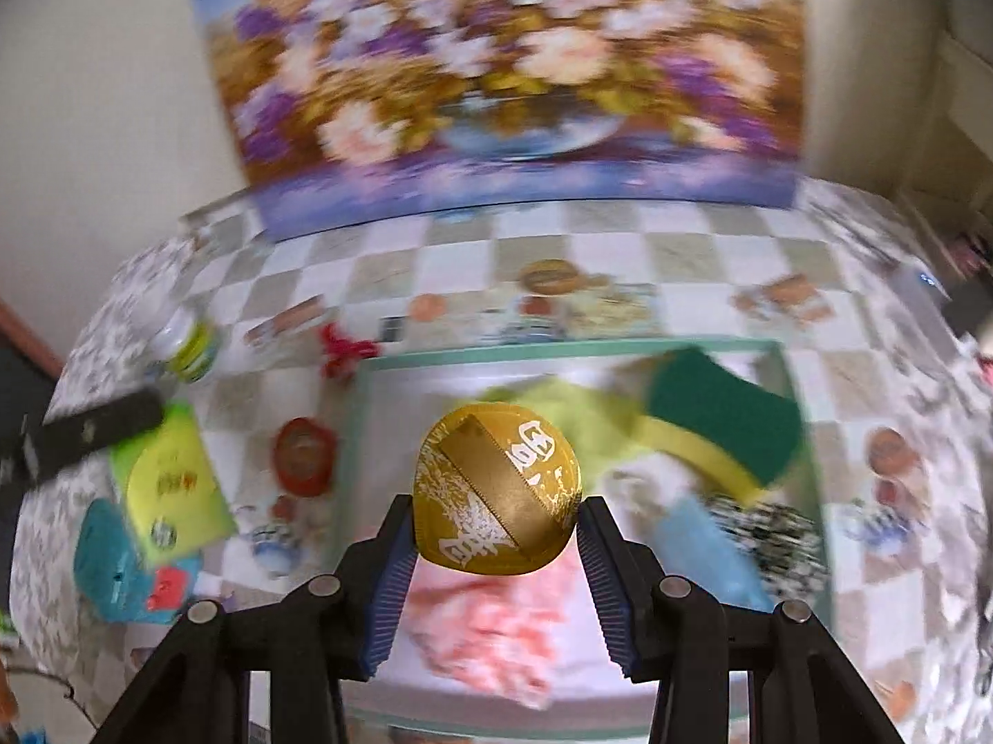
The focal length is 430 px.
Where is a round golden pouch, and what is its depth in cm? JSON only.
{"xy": [497, 501], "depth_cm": 11.1}
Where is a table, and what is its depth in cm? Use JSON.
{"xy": [680, 252], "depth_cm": 32.3}
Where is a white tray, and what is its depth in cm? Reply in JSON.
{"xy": [376, 404], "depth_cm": 29.5}
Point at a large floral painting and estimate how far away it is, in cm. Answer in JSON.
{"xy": [500, 65], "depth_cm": 28.6}
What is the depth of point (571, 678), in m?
0.20
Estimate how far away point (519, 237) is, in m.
0.36
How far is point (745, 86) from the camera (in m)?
0.26
